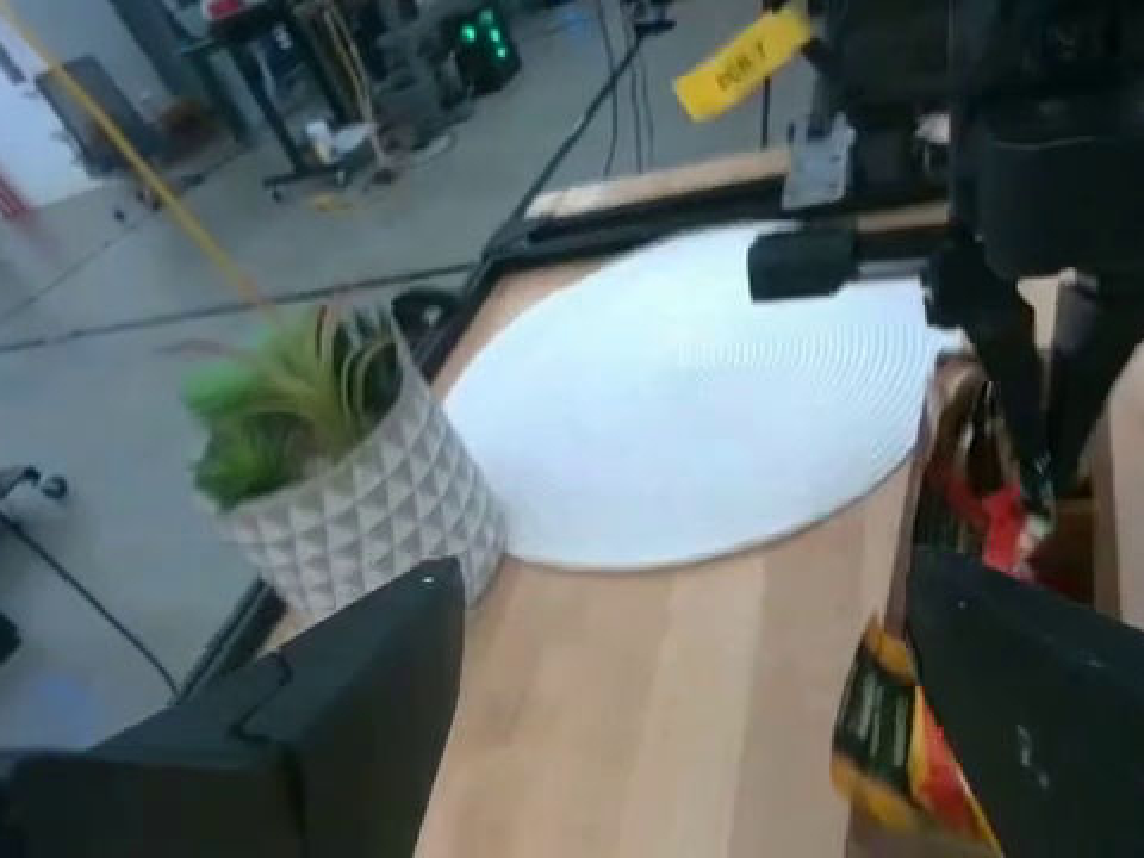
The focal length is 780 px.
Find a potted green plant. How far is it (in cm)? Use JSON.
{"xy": [339, 480], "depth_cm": 35.9}
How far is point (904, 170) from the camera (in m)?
0.61
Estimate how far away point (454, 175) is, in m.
4.16
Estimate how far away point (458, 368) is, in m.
0.65
